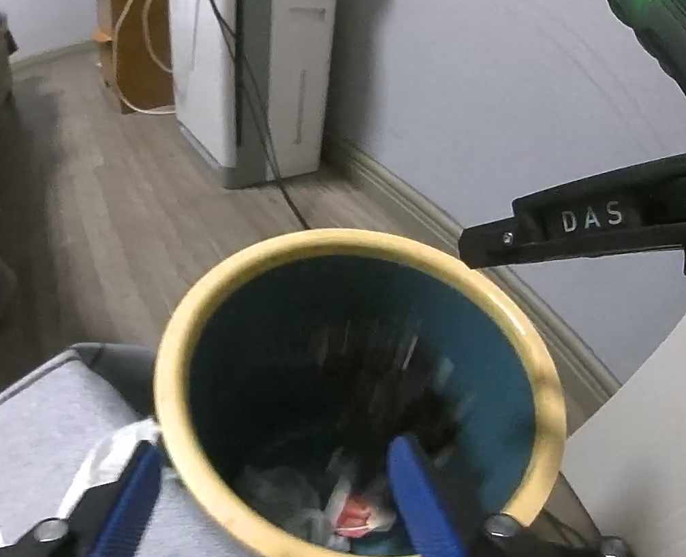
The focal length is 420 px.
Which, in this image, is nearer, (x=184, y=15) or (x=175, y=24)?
(x=184, y=15)

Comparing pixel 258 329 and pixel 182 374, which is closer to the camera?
pixel 182 374

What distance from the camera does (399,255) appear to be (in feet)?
1.098

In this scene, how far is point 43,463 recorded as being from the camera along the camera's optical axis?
0.183m

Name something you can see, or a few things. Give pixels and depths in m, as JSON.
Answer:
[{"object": "grey checked cushion", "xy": [6, 476], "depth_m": 0.169}]

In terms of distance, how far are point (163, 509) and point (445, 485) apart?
16.8cm

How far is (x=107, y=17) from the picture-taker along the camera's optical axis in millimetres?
1000

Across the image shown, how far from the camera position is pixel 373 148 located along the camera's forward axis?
873 millimetres

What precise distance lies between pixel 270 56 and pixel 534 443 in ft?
2.477

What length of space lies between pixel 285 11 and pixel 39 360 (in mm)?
727

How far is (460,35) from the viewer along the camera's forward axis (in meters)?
0.590

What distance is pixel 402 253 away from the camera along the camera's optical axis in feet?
1.096

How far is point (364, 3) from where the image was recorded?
2.366 ft

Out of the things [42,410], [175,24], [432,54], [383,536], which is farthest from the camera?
[175,24]

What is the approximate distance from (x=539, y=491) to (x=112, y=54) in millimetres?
1445

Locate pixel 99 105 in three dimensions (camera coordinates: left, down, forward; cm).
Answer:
(84.2, -66.5, 124.4)

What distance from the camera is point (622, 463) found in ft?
1.281

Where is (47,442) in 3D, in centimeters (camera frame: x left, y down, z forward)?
(17.8, 9.6, 19.3)
